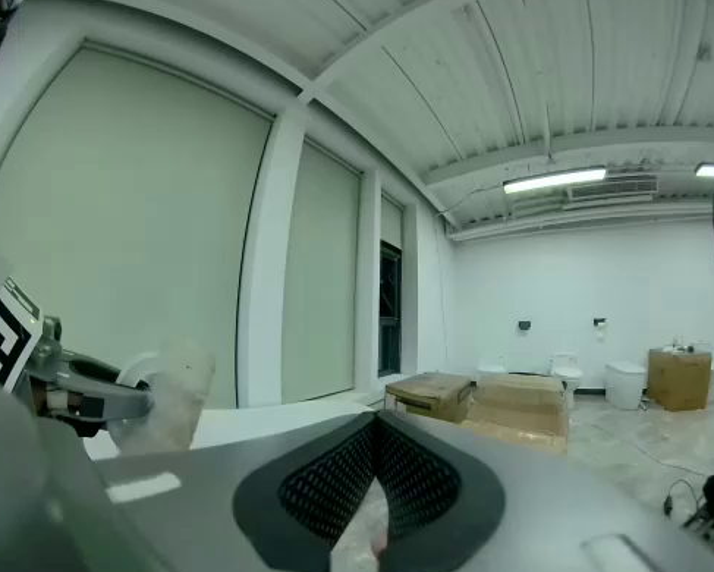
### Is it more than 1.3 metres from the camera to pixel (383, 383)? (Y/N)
Y

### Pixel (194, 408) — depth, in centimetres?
16.3 centimetres.

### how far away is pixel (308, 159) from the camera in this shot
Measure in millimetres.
It's 1691 millimetres away.

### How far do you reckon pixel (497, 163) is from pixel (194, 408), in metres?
roughly 2.639 metres

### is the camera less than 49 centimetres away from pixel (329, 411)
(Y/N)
N

